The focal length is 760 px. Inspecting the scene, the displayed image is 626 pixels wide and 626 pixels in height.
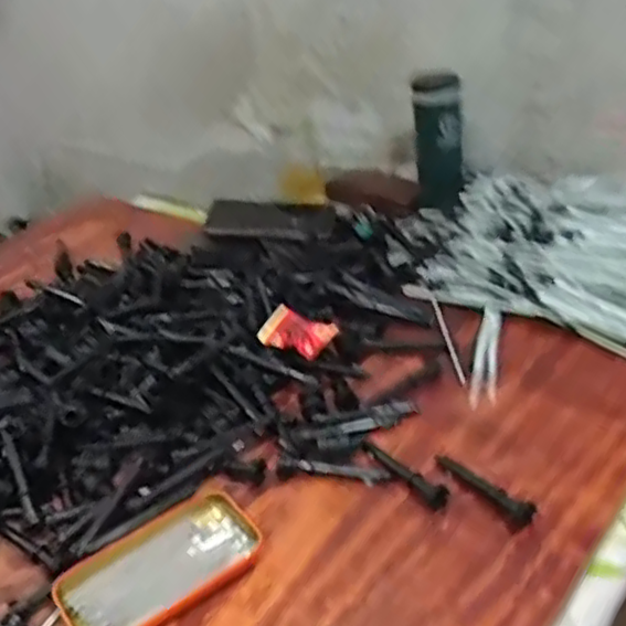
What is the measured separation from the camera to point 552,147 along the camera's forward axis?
1.04m

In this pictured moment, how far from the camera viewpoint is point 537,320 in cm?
76.5

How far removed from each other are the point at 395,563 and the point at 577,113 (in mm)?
669

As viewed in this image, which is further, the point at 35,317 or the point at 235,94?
the point at 235,94

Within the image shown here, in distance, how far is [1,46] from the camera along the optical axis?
5.862 feet

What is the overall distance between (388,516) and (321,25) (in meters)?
0.85

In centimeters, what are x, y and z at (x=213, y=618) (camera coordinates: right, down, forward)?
(-7.0, 21.5, 52.3)

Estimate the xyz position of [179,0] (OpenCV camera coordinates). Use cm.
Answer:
(-25.1, -58.7, 143.1)

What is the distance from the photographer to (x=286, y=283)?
2.720 feet

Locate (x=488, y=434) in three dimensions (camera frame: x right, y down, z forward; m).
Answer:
(0.151, 0.104, 0.649)

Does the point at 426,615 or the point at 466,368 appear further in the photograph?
the point at 466,368

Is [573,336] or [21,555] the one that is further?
[573,336]

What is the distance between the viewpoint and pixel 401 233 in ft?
3.35

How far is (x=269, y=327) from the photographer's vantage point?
0.78 m

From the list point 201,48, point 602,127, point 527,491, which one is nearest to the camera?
point 527,491

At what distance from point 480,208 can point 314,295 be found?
23.3cm

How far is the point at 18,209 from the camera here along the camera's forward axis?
2127mm

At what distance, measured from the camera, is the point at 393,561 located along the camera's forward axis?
0.55 meters

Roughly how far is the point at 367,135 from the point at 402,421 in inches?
28.34

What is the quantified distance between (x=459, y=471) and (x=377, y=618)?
146mm

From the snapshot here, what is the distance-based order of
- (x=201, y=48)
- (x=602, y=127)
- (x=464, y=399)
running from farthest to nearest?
(x=201, y=48) → (x=602, y=127) → (x=464, y=399)

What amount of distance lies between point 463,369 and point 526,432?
0.10 meters

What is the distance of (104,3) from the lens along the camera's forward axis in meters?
1.56
